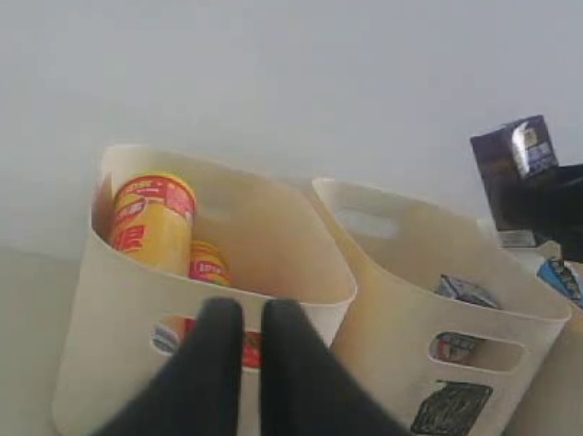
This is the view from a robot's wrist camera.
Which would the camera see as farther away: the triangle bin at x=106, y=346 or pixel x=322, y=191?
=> pixel x=322, y=191
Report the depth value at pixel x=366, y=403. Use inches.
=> 3.2
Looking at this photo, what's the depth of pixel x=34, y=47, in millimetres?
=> 605
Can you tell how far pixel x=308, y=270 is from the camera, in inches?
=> 21.8
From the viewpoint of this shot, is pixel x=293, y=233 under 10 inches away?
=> No.
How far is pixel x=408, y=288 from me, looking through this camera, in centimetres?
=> 50.4
